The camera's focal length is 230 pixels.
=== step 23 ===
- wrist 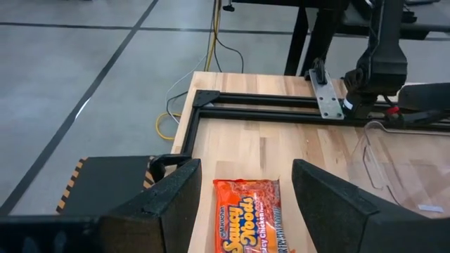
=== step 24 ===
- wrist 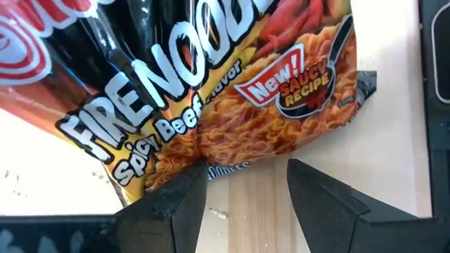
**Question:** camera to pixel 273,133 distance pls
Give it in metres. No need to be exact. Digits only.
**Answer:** 0.1

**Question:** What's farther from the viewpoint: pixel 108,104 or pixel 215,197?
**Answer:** pixel 215,197

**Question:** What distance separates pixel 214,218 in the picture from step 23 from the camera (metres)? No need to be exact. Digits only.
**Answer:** 0.4

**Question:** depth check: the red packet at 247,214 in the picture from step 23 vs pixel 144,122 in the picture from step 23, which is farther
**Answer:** pixel 144,122 in the picture from step 23

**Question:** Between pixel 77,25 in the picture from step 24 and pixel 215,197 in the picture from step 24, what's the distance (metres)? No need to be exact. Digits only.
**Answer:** 0.1

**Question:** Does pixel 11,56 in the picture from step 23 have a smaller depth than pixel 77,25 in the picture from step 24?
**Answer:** nope

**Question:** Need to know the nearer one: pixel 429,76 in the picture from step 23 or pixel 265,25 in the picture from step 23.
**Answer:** pixel 429,76 in the picture from step 23

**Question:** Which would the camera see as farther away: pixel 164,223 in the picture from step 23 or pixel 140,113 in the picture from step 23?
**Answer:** pixel 140,113 in the picture from step 23

